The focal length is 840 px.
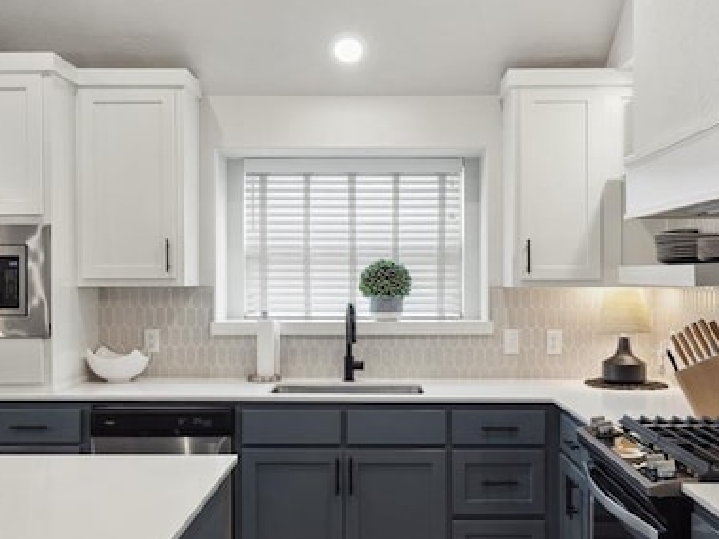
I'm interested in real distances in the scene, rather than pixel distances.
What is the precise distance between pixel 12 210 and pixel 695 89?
281cm

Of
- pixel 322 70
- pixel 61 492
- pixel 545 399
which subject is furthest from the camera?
pixel 322 70

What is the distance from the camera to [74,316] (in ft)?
12.9

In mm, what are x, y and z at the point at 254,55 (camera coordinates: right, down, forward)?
(-506, -1029, 4079)

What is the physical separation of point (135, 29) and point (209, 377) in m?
1.72

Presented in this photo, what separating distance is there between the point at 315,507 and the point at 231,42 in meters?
2.19

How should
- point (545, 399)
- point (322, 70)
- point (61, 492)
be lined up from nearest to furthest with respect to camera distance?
1. point (61, 492)
2. point (545, 399)
3. point (322, 70)

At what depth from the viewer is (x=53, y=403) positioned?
3.58 metres

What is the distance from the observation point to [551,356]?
165 inches

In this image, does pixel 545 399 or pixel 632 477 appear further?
pixel 545 399

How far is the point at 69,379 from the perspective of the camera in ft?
12.6

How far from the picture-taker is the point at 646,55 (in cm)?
263

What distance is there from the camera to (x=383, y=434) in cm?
353

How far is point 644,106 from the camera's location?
8.66 feet

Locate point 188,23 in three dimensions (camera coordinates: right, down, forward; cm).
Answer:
(-80, -115, 395)

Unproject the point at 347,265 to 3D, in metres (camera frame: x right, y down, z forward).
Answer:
(-0.07, -0.02, 4.50)

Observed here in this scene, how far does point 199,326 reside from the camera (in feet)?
13.9

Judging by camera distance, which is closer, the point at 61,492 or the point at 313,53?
the point at 61,492

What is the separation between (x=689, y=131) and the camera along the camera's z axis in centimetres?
216

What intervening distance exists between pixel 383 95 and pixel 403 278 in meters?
0.93

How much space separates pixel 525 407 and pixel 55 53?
106 inches

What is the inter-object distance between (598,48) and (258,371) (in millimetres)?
2256
